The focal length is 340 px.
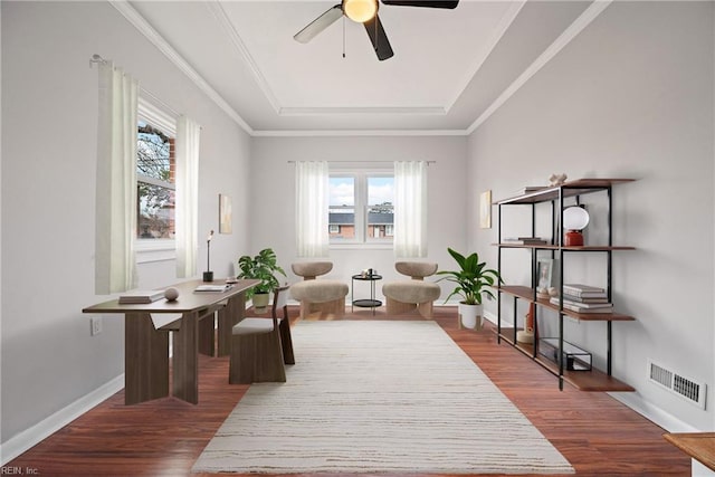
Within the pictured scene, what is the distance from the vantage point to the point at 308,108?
4.73 meters

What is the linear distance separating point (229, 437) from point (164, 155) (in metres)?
2.60

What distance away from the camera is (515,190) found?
3.81 m

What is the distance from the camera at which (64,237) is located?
205cm

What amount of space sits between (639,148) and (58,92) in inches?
139

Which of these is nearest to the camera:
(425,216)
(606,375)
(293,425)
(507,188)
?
(293,425)

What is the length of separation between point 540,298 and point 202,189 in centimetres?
355

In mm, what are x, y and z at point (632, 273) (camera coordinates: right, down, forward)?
(1788, 225, 2232)

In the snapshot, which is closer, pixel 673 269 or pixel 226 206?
pixel 673 269

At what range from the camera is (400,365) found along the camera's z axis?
2955 mm

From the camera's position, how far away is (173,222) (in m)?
3.37

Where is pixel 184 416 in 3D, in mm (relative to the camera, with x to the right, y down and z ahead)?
(-1072, 1104, 2137)

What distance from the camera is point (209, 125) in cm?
401

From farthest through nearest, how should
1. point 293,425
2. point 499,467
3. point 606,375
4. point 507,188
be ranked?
point 507,188, point 606,375, point 293,425, point 499,467

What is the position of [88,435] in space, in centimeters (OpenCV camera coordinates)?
(-150, 110, 192)

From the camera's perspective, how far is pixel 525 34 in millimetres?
2842

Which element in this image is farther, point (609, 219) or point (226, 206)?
point (226, 206)

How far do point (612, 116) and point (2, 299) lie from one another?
3.76m

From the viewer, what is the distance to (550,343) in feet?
10.1

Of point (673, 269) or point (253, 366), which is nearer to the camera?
point (673, 269)

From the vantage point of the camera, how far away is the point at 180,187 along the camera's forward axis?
3.24 metres

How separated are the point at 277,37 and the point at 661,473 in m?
3.88

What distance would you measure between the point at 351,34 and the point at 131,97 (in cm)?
183
